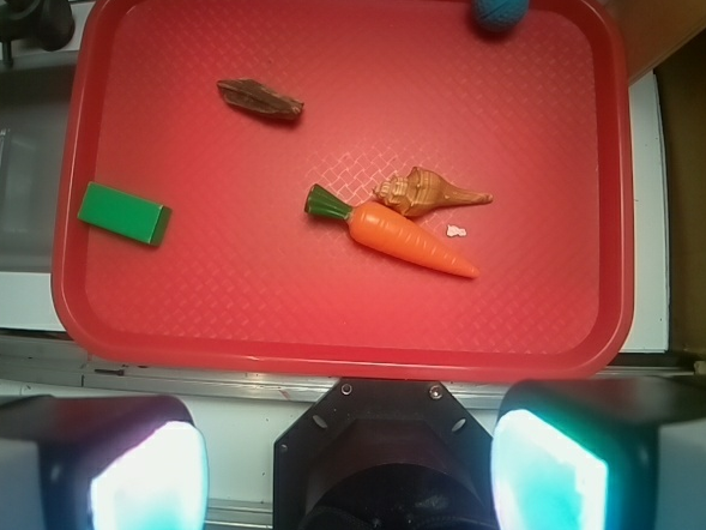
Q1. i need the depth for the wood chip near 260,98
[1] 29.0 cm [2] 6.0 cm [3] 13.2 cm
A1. [1] 29.0 cm

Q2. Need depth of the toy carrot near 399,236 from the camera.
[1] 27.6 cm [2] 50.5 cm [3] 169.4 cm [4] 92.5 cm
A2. [1] 27.6 cm

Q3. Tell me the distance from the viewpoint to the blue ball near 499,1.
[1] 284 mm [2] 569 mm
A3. [1] 284 mm

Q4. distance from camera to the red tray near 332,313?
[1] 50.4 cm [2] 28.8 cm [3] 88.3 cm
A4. [2] 28.8 cm

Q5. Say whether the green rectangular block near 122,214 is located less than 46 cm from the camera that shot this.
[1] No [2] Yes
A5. [2] Yes

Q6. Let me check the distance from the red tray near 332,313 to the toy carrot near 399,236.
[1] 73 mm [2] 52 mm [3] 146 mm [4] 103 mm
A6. [1] 73 mm

